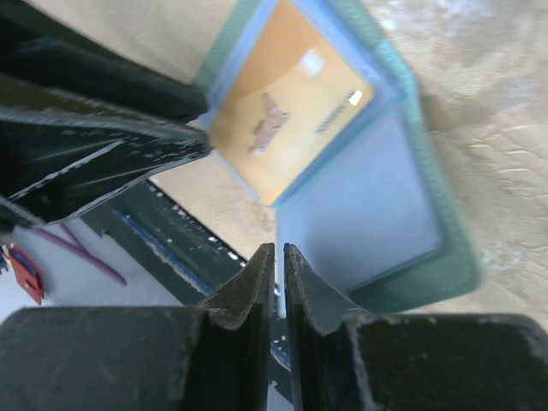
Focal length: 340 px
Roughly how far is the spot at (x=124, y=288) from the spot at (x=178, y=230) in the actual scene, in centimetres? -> Estimated: 17.6 centimeters.
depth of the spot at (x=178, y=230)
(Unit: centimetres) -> I'd estimate 27.4 centimeters.
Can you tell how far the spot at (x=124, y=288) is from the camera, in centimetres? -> I'd estimate 39.6 centimeters.
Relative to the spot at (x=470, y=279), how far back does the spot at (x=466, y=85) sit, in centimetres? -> Roughly 2.9 centimeters farther from the camera.
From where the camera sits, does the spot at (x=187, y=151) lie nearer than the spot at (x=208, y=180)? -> yes
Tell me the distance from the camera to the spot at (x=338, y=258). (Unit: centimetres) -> It's about 13.3 centimeters away.
